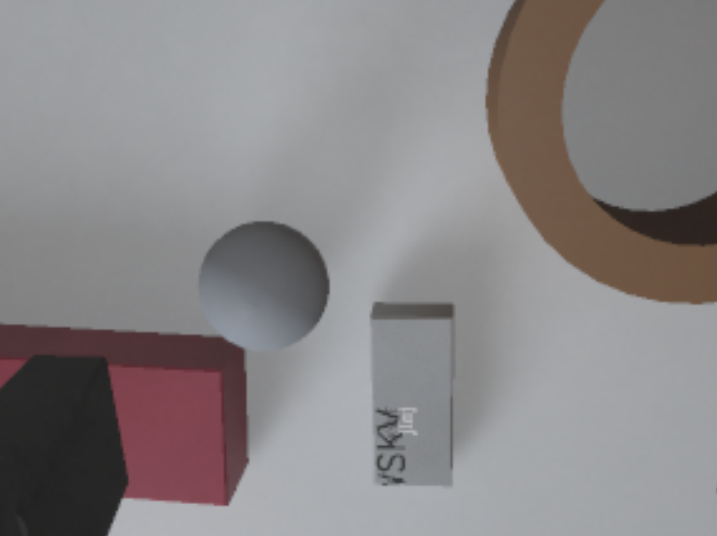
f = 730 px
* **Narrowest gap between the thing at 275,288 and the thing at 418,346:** 0.015 meters
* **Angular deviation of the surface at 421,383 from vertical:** 90°
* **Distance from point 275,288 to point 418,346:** 0.056 meters
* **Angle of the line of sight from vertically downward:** 17°
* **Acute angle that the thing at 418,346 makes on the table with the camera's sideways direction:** 88°
